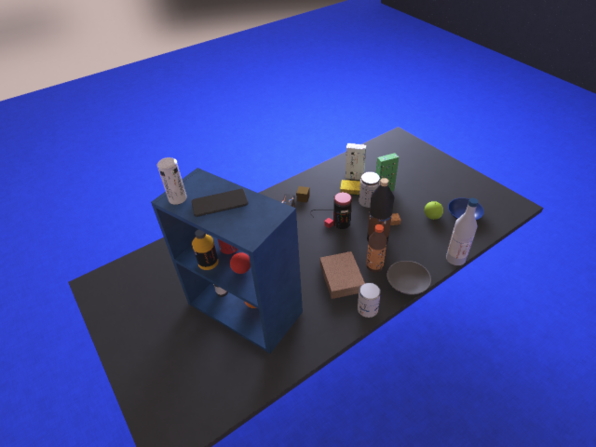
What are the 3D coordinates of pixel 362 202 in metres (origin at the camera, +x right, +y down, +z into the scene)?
(0.292, -0.094, 1.942)

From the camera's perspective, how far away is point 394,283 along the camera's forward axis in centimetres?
162.5

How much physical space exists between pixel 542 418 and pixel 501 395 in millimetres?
190

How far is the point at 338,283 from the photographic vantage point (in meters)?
1.591

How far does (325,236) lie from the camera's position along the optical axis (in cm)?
183.5

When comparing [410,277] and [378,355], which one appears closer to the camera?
[410,277]

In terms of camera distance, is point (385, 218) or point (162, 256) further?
point (162, 256)

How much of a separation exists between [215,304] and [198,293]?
0.276 ft

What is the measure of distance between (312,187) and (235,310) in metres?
0.770

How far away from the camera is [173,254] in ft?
4.630

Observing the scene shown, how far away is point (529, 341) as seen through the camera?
7.589 feet

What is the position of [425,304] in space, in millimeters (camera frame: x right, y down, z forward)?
(741, 475, 2511)

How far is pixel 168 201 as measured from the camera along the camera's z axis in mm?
1261

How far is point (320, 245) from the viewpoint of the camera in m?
1.797

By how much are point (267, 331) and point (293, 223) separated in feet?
1.210

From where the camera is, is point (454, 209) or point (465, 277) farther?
point (465, 277)

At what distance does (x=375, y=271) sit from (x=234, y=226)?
0.717 meters

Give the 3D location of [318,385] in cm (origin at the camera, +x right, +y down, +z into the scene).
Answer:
(10.2, 82.1, 218.9)

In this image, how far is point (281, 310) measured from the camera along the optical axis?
1.394 m

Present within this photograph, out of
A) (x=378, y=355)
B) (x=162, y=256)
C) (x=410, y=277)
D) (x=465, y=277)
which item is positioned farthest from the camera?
(x=465, y=277)

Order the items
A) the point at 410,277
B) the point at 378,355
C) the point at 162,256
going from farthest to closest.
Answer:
the point at 378,355
the point at 162,256
the point at 410,277

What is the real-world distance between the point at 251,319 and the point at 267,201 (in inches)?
19.78

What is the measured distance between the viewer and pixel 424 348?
7.575 ft
